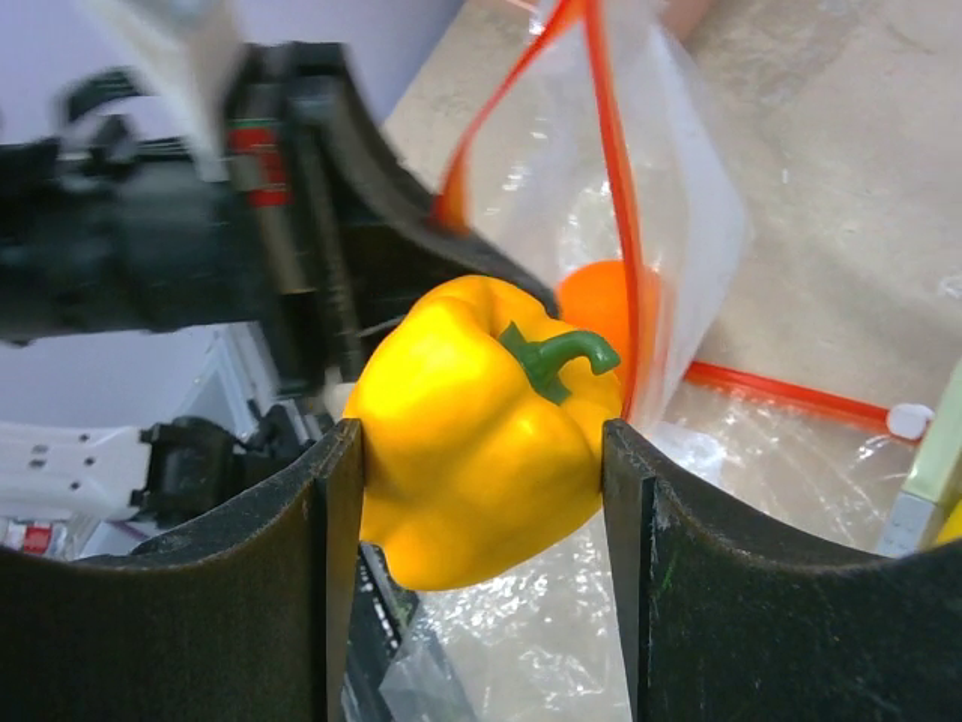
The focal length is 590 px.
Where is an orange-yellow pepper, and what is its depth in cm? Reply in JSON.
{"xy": [483, 402], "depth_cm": 12.5}
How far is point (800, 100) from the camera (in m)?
0.349
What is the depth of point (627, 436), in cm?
12.6
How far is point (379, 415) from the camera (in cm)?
13.1
